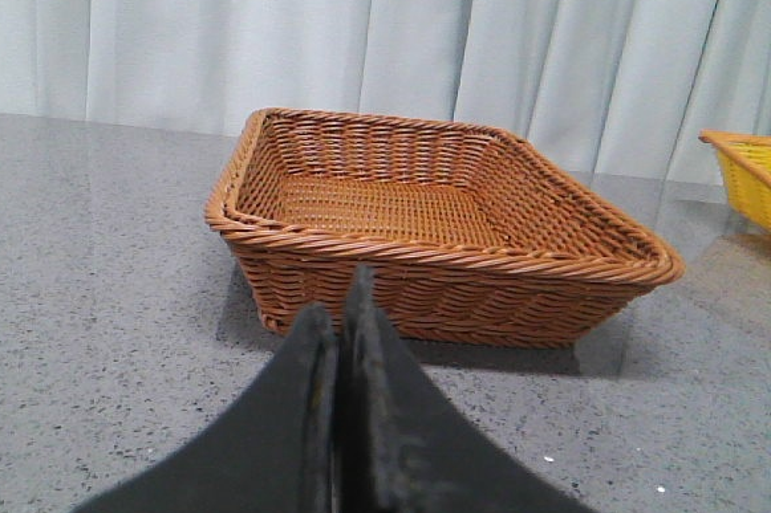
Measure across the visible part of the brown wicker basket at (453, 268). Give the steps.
Actual size ~ 24.4 cm
Edge pixels: (204, 216), (668, 243)
Size in the image = sqrt((668 - 204)**2 + (243 - 216)**2) = 465 px
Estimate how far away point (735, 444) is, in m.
0.30
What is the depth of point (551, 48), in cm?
76.7
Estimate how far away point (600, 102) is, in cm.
81.0
